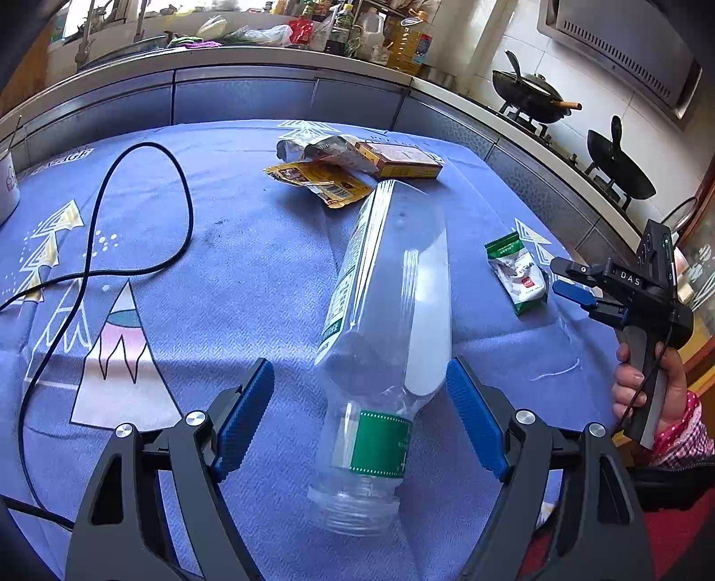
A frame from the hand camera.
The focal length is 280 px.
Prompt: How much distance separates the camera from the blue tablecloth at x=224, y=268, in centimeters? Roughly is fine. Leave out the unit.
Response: 17

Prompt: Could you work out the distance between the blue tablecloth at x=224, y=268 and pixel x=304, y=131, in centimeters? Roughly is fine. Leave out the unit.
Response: 30

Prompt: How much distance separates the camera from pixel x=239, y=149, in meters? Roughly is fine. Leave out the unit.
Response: 0.28

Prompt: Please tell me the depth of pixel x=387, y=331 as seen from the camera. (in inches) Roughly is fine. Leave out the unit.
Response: 5

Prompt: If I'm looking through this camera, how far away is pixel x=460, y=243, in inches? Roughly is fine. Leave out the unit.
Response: 11

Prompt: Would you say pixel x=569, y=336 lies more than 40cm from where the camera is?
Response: No

